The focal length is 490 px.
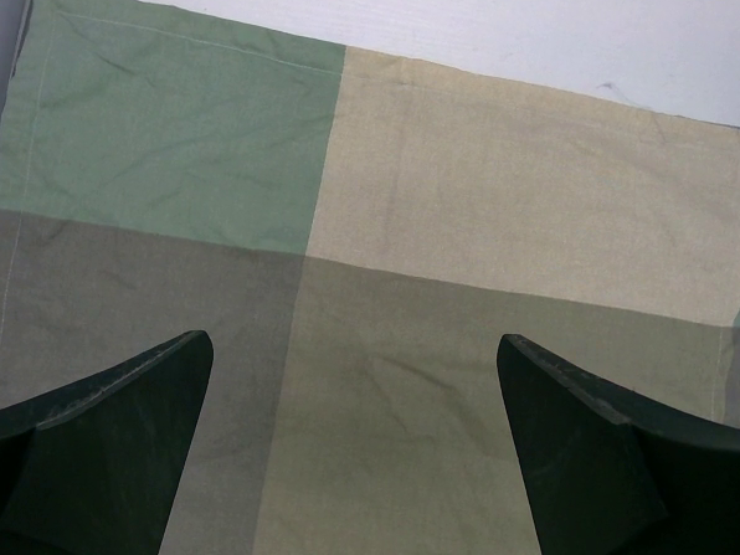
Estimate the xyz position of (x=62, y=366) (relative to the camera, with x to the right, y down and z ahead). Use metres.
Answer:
(-0.203, 0.059, 0.317)

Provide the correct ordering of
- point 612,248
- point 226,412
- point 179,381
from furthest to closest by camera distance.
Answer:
point 612,248, point 226,412, point 179,381

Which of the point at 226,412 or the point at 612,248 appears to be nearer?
the point at 226,412

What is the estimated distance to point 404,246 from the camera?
0.339 m

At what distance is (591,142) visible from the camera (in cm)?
35.2

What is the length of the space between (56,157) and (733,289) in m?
0.487

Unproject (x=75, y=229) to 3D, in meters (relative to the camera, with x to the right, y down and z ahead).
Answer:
(-0.199, -0.033, 0.325)

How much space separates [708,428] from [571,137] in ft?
1.044

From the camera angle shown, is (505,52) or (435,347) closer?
(435,347)

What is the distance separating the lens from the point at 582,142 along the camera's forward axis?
13.85 inches

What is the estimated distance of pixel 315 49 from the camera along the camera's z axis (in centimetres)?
34.8

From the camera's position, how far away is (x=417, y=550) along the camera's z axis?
1.051ft

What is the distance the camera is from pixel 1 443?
6.6 cm

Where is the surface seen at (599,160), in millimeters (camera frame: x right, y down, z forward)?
(167, -85, 351)

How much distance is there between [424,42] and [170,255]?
0.236 m

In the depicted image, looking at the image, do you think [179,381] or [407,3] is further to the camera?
[407,3]

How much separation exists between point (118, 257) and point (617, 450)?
0.328m

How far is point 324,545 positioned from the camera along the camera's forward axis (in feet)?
1.037

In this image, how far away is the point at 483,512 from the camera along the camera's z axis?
0.325 m

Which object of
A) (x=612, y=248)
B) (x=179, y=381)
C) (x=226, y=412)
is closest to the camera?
(x=179, y=381)

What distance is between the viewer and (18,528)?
69 mm

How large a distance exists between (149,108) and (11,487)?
1.052 ft

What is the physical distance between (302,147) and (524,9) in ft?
0.648
